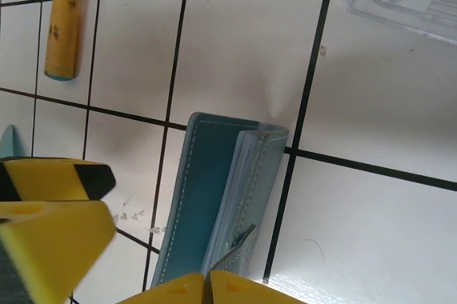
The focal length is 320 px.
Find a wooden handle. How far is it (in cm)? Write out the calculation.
Pixel: (65, 24)
Edge pixels: (48, 26), (80, 29)
Size in pixels = sqrt((80 - 48)^2 + (29 - 26)^2) = 32 px
True size: about 2.7 cm
Depth = focal length * true size / size in pixels = 320 * 2.7 / 32 = 27.0 cm
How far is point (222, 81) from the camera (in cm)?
20.5
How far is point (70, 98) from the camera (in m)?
0.309
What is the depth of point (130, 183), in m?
0.265
